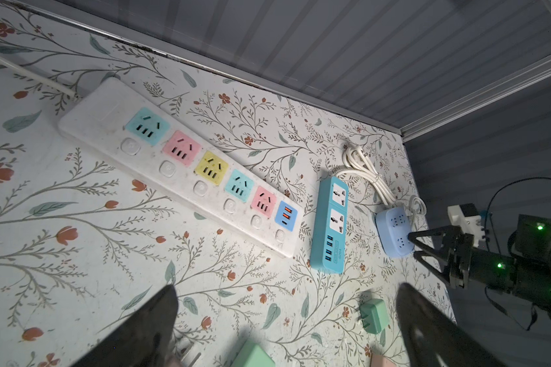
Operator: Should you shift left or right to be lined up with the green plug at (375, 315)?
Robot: right
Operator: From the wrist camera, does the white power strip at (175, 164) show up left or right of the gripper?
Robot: left
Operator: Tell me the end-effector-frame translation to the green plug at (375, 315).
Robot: right by 15.6 cm, down by 29.3 cm, forward by 17.3 cm
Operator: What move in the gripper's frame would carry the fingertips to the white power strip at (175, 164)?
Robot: left by 12.8 cm, down by 2.4 cm, forward by 17.7 cm
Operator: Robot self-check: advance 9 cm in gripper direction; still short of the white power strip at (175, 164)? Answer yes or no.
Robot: yes
